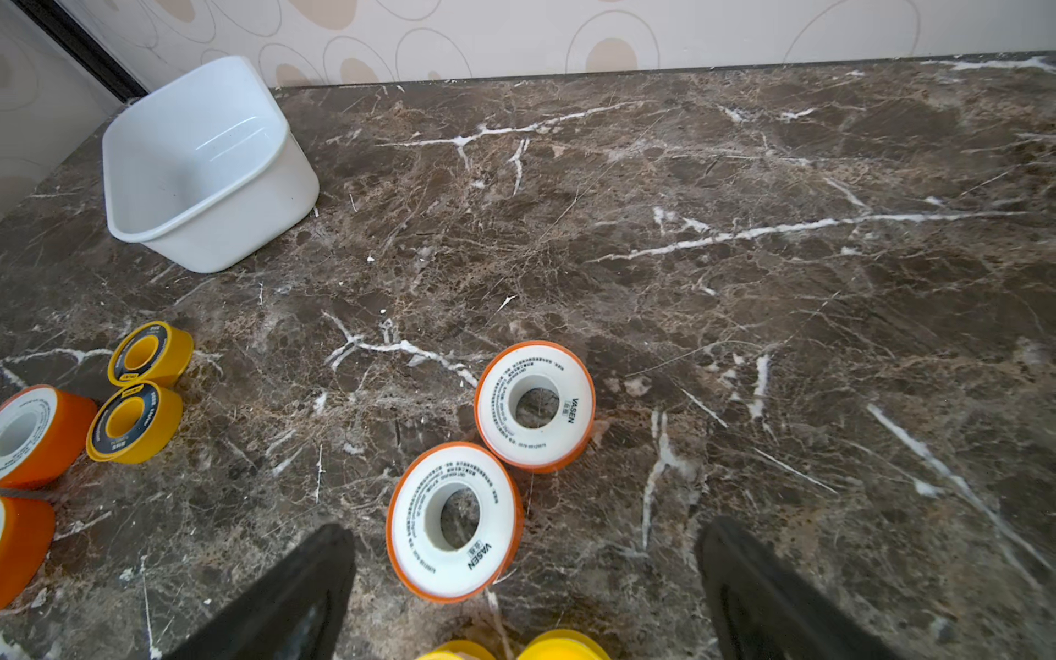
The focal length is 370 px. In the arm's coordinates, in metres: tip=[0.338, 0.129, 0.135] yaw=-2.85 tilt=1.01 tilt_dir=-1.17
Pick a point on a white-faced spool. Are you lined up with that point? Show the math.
White-faced spool: at (533, 365)
Going straight down, the gripper lands at: (565, 552)
Offset right in the picture ~ -0.014 m
Offset up in the picture ~ 0.093 m
Picture right, in the arm's axes = (cos(yaw), sin(yaw)) = (cos(-2.85), sin(-2.85)) = (-0.958, -0.287)
Picture up, in the arm's axes = (-sin(yaw), cos(yaw)) = (0.287, -0.958)
Move = offset right * picture right + offset up * picture up = -0.014 * (-0.958, -0.287) + 0.093 * (0.287, -0.958) = (0.040, -0.085) m
Target = tip + move = (0.338, 0.129) + (0.040, -0.085) = (0.378, 0.044) m
Distance to move = sqrt(0.040**2 + (-0.085)**2) = 0.094 m
Lined up (within 0.02 m)? 0.094 >= 0.02, so no
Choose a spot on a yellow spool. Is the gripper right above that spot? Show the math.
Yellow spool: at (152, 356)
Going straight down, the gripper lands at: (565, 552)
Offset right in the picture ~ -0.325 m
Offset up in the picture ~ 0.125 m
Picture right, in the arm's axes = (cos(yaw), sin(yaw)) = (cos(-2.85), sin(-2.85)) = (-0.958, -0.287)
Picture up, in the arm's axes = (-sin(yaw), cos(yaw)) = (0.287, -0.958)
Move = offset right * picture right + offset up * picture up = -0.325 * (-0.958, -0.287) + 0.125 * (0.287, -0.958) = (0.347, -0.026) m
Target = tip + move = (0.338, 0.129) + (0.347, -0.026) = (0.685, 0.103) m
Distance to move = sqrt(0.347**2 + (-0.026)**2) = 0.348 m
Lined up (within 0.02 m)? 0.348 >= 0.02, so no
